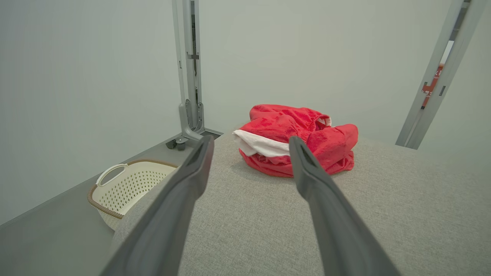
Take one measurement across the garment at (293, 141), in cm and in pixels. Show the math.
Real size ≈ 20.4 cm
Endpoints: (233, 136), (351, 147)
Apparent size = √((351 - 233)² + (147 - 136)²) = 119 px
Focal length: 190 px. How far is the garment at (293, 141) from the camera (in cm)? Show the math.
Distance = focal length × real size / apparent size = 190 × 20.4 / 119 = 32.6 cm
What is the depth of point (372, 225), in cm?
25.1
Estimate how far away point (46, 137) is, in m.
0.554
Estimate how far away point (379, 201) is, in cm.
28.5
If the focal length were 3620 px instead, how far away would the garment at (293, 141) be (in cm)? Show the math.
Distance = focal length × real size / apparent size = 3620 × 20.4 / 119 = 620.6 cm
